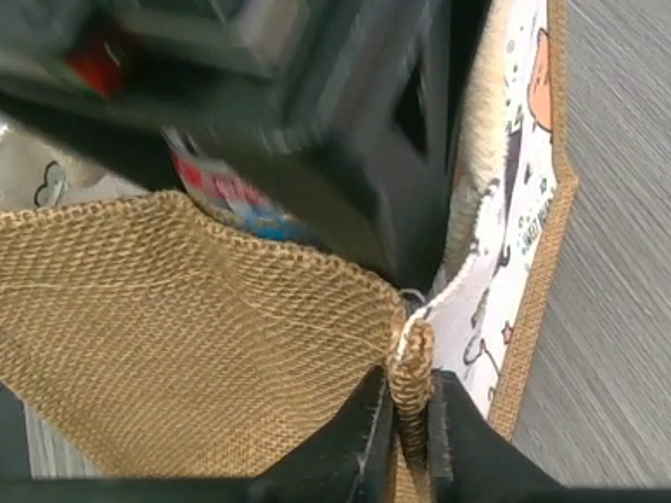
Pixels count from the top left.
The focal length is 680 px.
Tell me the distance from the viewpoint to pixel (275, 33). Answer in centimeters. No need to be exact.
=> approx. 7 cm
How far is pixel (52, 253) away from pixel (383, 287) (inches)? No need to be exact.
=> approx. 3 in
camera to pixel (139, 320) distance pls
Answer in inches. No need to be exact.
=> approx. 7 in
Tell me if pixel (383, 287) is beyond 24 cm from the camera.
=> no
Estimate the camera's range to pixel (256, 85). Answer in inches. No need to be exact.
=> approx. 3 in
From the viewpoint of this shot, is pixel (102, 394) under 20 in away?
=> yes
